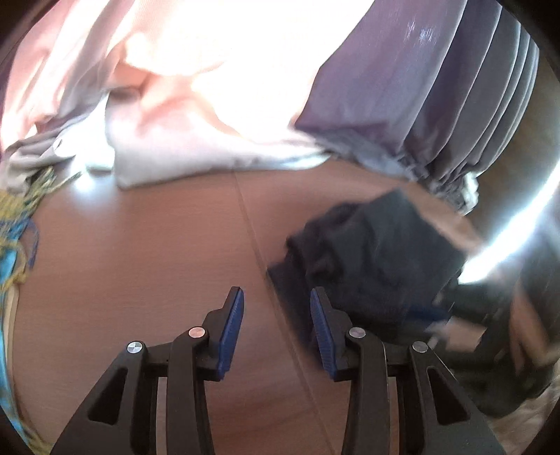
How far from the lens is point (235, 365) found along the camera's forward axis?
141mm

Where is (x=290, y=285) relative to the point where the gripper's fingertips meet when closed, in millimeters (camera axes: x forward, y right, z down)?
(59, 11, 9)

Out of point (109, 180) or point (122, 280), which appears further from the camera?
point (109, 180)

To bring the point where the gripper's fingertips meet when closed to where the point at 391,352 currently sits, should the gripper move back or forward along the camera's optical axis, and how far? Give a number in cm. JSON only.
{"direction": "back", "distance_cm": 6.2}

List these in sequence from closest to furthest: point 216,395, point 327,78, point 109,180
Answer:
point 216,395
point 109,180
point 327,78

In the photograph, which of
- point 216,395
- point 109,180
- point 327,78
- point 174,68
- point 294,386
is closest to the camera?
point 216,395

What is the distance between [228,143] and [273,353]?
26.3 cm

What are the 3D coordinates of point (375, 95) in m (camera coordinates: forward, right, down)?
(0.295, 0.175, -0.254)

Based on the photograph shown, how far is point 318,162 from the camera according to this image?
39.1 cm

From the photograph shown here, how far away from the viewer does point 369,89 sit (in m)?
0.29

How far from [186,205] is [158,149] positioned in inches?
3.12

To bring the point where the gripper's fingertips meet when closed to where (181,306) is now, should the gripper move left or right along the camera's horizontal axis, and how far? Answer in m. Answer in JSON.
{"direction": "left", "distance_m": 0.080}

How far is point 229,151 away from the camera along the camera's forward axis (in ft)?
0.89

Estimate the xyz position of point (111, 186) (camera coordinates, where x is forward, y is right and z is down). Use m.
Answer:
(0.215, -0.220, -0.066)

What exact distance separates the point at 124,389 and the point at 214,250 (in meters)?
0.17

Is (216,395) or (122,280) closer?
(216,395)

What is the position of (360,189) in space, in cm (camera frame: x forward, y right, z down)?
(38.0, 15.6, -9.0)

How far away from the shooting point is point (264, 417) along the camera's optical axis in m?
0.12

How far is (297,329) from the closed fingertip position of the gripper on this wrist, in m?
0.07

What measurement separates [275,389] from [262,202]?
213 millimetres

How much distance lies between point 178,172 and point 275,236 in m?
0.14

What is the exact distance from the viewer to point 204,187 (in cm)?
26.0

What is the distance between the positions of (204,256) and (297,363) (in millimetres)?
130

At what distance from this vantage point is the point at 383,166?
18.93 inches

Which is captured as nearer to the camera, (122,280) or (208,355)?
(208,355)

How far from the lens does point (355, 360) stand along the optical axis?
0.07 metres

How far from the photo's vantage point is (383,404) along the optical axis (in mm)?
41
